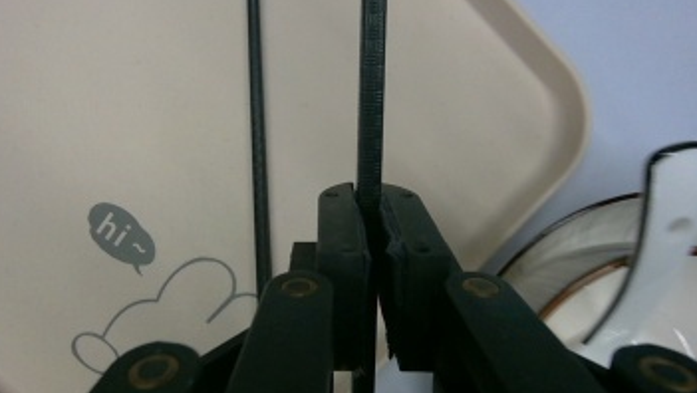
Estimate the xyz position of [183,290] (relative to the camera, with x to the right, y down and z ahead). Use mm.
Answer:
(-68, 39, 176)

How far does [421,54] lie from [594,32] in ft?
0.260

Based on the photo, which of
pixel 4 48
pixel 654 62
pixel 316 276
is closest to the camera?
pixel 316 276

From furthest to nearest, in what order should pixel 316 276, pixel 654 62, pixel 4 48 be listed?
pixel 654 62
pixel 4 48
pixel 316 276

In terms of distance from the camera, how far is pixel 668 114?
19.8 cm

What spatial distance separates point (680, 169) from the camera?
0.342 feet

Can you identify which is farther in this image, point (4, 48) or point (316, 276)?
point (4, 48)

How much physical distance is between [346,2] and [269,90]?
48 millimetres

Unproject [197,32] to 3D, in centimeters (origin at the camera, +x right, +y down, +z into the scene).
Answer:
(-6.1, -6.7, 17.2)

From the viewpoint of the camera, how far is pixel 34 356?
0.172 metres

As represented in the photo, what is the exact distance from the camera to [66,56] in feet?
0.548

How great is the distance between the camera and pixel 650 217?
0.357ft

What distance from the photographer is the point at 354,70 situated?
178 mm

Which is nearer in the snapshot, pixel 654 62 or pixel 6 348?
pixel 6 348

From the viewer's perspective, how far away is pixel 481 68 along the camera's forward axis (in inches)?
7.22

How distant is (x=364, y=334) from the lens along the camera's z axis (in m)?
0.080

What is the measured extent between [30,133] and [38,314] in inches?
2.92

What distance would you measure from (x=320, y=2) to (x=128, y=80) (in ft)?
0.277

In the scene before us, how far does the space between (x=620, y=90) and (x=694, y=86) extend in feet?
0.115

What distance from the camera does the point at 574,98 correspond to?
181mm

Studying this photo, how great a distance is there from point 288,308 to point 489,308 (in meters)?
0.030

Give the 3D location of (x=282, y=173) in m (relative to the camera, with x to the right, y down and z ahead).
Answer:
(-0.027, -0.009, 0.177)
